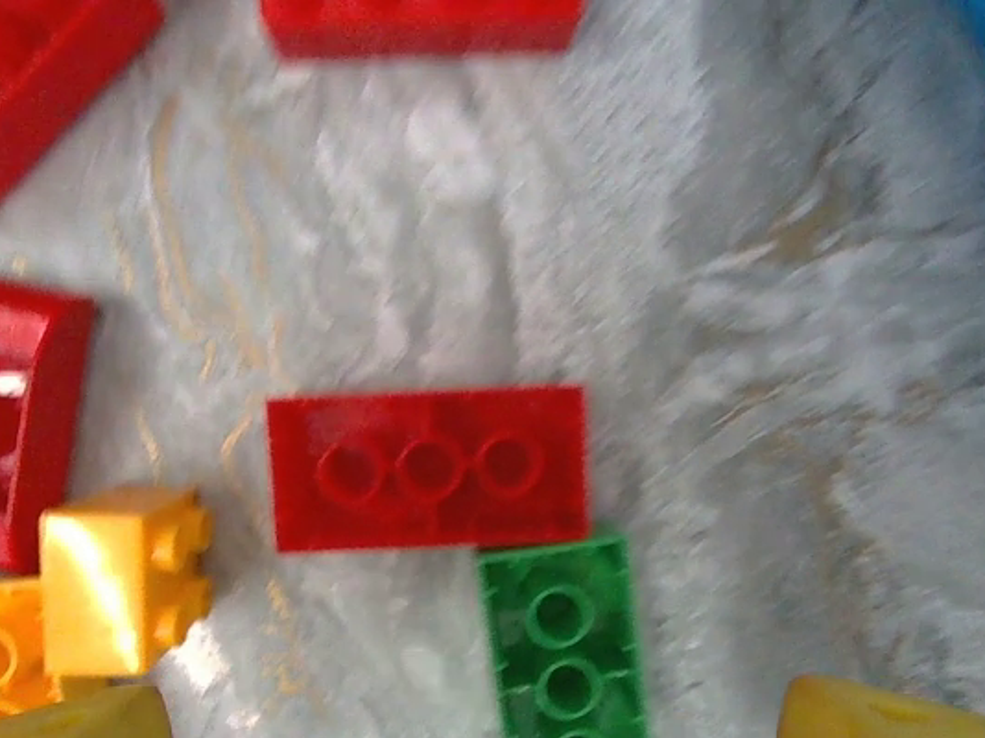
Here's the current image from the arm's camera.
Which direction, as seen by the camera, would carry the yellow brick at (126, 576) away from the red brick at (427, 469) rather than toward it: right or left? Return JSON.
Answer: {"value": "left"}
In a selfie-style mirrored version of this photo, is the yellow brick at (126, 576) on the left side? Return JSON.
Answer: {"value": "no"}
